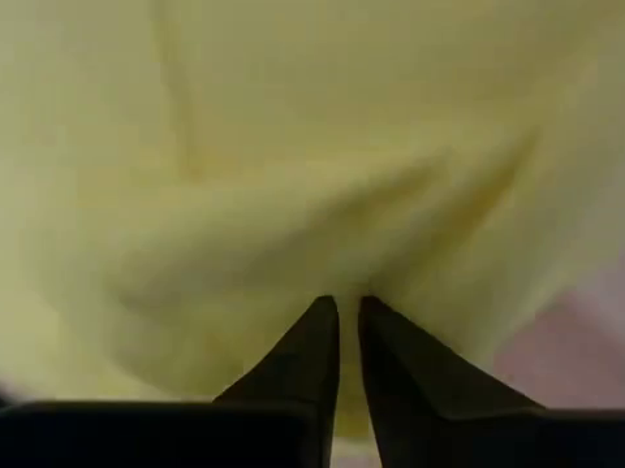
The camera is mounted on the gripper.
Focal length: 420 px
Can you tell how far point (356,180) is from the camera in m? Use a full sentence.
Measured from the camera, point (356,180) is 0.098 m away.
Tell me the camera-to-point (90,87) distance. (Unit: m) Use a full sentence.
The camera sees point (90,87) at a depth of 0.104 m.
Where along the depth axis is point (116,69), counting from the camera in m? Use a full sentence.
The range from the camera to point (116,69) is 0.100 m.
